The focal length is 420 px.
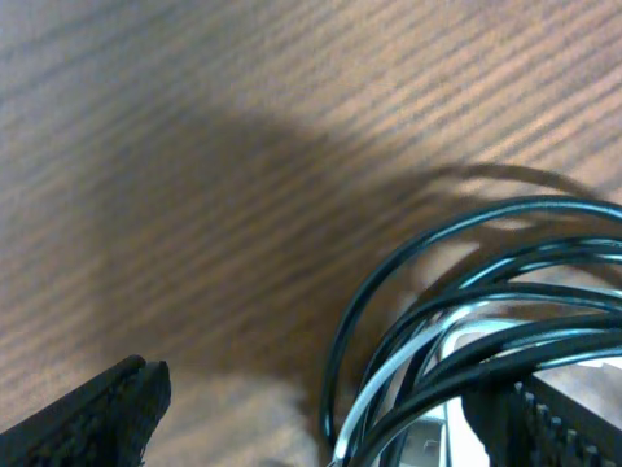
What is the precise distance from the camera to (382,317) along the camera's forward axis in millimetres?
135

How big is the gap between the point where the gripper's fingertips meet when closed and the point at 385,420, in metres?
0.022

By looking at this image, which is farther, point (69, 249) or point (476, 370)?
point (69, 249)

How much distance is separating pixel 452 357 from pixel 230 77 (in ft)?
0.369

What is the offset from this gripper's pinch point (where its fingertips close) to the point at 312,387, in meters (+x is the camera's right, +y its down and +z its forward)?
(0.000, 0.015, 0.039)

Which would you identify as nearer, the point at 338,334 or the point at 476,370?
the point at 476,370

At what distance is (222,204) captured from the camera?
14.1 cm

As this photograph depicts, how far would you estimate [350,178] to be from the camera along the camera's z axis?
0.139 meters

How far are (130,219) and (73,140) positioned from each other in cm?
3.5

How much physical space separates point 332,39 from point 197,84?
0.049 metres

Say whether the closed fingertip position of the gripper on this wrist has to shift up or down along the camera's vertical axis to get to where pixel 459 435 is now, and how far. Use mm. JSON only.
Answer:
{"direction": "down", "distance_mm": 28}

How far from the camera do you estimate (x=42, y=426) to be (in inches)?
2.55

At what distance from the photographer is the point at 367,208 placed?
138mm

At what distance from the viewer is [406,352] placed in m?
0.116

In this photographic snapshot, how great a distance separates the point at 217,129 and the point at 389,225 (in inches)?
2.61

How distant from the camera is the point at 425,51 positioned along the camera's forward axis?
14.2 cm

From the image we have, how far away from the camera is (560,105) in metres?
0.138

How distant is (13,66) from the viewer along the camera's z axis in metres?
0.149

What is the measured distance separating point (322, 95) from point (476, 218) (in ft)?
0.213

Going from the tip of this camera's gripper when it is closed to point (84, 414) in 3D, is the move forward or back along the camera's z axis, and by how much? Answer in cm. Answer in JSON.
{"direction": "back", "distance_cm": 2.3}

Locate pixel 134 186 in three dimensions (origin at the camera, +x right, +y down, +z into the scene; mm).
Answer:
(-60, -16, 143)

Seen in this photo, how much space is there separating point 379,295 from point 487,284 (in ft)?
0.109

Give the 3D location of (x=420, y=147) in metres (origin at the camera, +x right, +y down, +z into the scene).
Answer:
(0.036, -0.029, 0.139)

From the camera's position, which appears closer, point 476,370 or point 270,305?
point 476,370

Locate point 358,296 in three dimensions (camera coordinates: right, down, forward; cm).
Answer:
(1.5, 2.0, 13.4)
